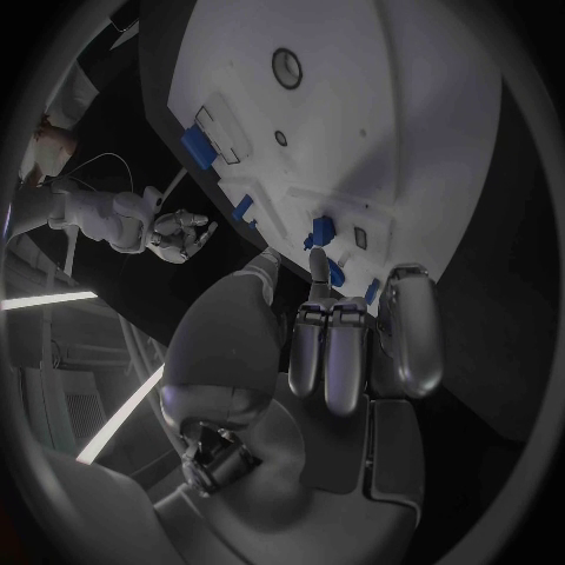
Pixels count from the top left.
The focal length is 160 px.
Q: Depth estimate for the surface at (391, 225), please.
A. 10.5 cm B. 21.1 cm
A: A
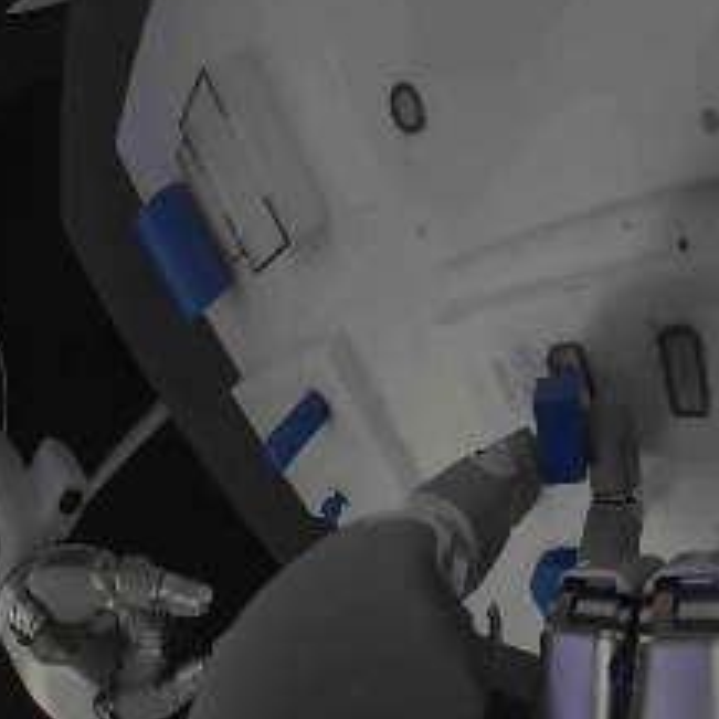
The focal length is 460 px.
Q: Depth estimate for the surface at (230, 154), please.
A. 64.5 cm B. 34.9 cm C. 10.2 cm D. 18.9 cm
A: D
